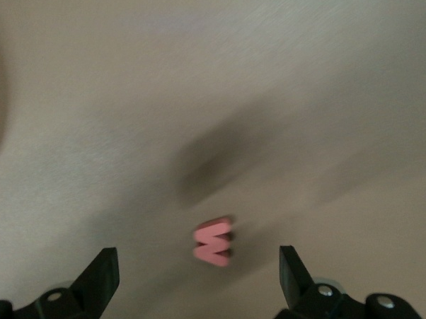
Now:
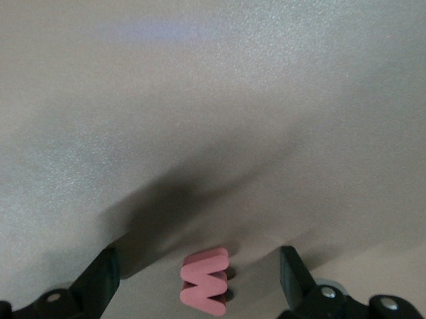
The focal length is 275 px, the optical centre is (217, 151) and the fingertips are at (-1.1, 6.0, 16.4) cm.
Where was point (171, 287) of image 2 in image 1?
[185, 244]
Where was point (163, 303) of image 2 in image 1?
[178, 257]
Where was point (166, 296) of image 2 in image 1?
[181, 251]
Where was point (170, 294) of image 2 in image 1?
[185, 250]
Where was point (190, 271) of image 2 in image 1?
[201, 234]
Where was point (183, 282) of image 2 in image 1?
[195, 242]
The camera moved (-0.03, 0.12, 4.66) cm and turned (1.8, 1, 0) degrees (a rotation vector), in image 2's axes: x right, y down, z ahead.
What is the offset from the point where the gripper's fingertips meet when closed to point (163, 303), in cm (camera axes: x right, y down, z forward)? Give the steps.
Match in image 1: (178, 257)
Lens distortion: small
With the camera's turn undone = (178, 257) rotated by (-1.8, -1, 0) degrees = (173, 267)
Disparity in y = 267 - 303 = -36 px
Pixels from centre = 267 - 151 = 116 px
Depth = (focal length * move down - pixels from centre * move ahead) / disparity = (275 * 0.12 - 116 * 4.66) / (-36) = (33 - 540.56) / (-36) = -507.56 / (-36) = 14.1 cm
Right of the camera = (x - centre x) * depth / focal length = (163 - 217) * 14.1 / 275 = -2.8 cm
Down from the camera = (y - centre y) * depth / focal length = (303 - 151) * 14.1 / 275 = 7.8 cm
Offset = (right, down, depth) - fingertips = (-2.8, 7.8, 14.1) - (-1.1, 6.0, 16.4) = (-1.7, 1.8, -2.3) cm
Would the fingertips close on that exact spot? maybe
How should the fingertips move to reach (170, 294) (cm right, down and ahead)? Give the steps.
Match in image 1: (185, 250)
Lens distortion: small
With the camera's turn undone = (185, 250) rotated by (-1.8, -1, 0) degrees = (180, 260)
Disparity in y = 260 - 294 = -34 px
Pixels from centre = 260 - 151 = 109 px
Depth = (focal length * move down - pixels from centre * move ahead) / disparity = (275 * 0.12 - 109 * 4.66) / (-34) = (33 - 507.94) / (-34) = -474.94 / (-34) = 14.0 cm
Right of the camera = (x - centre x) * depth / focal length = (170 - 217) * 14.0 / 275 = -2.4 cm
Down from the camera = (y - centre y) * depth / focal length = (294 - 151) * 14.0 / 275 = 7.3 cm
Offset = (right, down, depth) - fingertips = (-2.4, 7.3, 14.0) - (-1.1, 6.0, 16.4) = (-1.3, 1.3, -2.4) cm
Would the fingertips close on that exact spot? maybe
